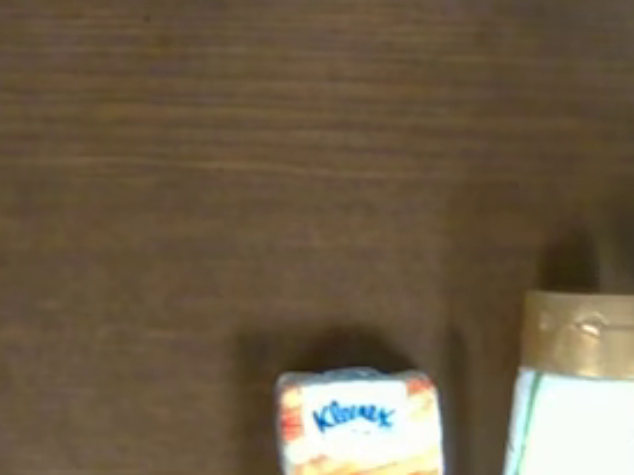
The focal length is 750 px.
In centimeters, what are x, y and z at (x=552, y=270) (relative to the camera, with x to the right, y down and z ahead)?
(8.5, 1.2, 27.4)

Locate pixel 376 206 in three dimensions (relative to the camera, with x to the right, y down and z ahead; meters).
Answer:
(0.021, -0.011, 0.272)

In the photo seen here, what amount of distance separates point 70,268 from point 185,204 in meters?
0.047

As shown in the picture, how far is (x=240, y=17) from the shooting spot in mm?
274

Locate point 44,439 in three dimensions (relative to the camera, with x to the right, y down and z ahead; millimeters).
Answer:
(-96, 71, 259)

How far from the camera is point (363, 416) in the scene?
0.241 m

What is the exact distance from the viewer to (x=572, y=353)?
0.767 feet

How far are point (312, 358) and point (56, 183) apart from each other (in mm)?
111

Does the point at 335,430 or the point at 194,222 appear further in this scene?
the point at 194,222

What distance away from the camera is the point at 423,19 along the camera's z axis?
0.278m

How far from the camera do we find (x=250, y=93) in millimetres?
272

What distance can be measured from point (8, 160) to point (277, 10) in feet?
0.365

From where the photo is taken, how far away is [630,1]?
28.3 centimetres

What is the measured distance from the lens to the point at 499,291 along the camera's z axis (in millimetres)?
272

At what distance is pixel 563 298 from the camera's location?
0.777ft

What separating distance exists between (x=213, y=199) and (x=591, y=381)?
14.0cm

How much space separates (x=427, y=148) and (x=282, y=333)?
85 mm

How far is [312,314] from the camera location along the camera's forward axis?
0.877ft

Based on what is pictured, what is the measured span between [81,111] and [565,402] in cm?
19.2

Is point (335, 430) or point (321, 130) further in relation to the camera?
point (321, 130)
